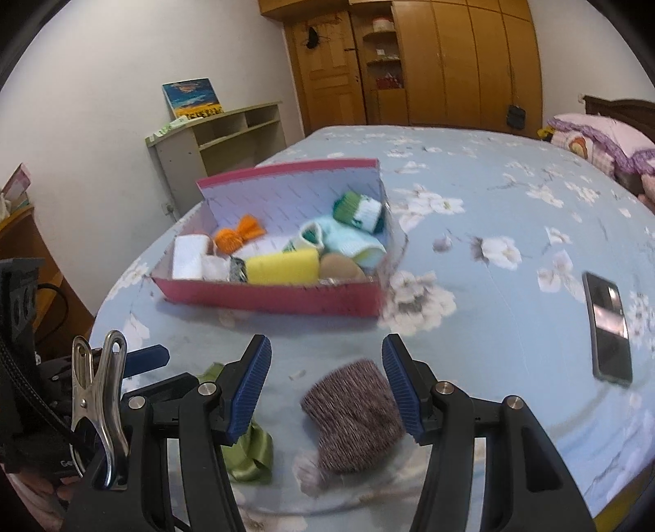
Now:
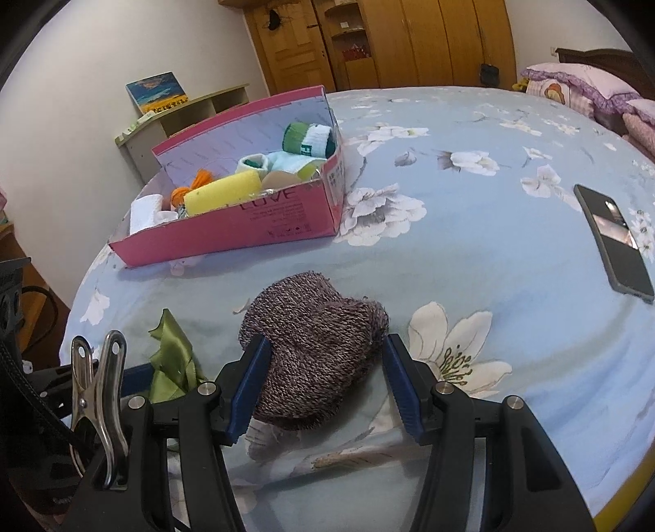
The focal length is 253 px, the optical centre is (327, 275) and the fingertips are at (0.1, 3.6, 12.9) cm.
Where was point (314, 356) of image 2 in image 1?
[371, 429]
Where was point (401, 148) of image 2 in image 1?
[439, 229]
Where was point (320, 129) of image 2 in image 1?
[372, 206]
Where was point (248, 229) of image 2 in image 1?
[304, 303]
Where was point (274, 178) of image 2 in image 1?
[333, 262]
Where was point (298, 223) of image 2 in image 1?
[350, 306]
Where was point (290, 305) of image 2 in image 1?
[353, 388]
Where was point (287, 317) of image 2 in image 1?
[351, 397]
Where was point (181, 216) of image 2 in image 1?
[234, 271]
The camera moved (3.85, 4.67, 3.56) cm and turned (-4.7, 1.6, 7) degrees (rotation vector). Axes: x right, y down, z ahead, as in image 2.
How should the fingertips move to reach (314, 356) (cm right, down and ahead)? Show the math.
Match in image 1: (371, 429)
Lens distortion: too large to triangulate
Estimated depth ≈ 10.1 cm
Right of the camera ≈ -0.5 cm
Down from the camera ≈ 3.4 cm
Offset = (right, down, depth) − fingertips = (-0.5, 3.4, 10.1) − (0.1, 3.6, 12.9) = (-0.6, -0.2, -2.8) cm
Between the fingers? maybe
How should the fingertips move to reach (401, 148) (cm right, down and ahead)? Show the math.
Match in image 1: (439, 229)
Lens distortion: too large to triangulate
Estimated depth ≈ 26.3 cm
Right of the camera ≈ 8.7 cm
Down from the camera ≈ -14.9 cm
Offset = (right, down, depth) − fingertips = (8.7, -14.9, 26.3) − (0.1, 3.6, 12.9) = (8.6, -18.5, 13.4) cm
Between the fingers? no
